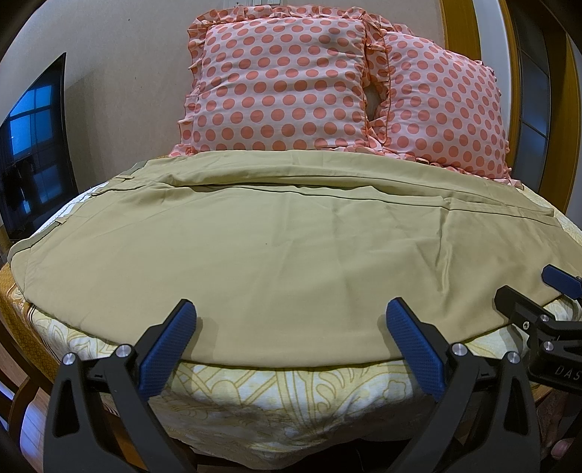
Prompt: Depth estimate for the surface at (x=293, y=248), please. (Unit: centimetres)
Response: 16.4 cm.

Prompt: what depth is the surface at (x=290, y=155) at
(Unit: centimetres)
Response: 37.8 cm.

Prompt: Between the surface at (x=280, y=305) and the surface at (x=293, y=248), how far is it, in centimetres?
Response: 5.5 cm.

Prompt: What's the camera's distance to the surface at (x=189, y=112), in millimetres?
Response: 514 mm.

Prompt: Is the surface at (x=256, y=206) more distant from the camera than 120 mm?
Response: Yep.

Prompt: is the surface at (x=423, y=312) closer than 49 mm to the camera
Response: Nope.

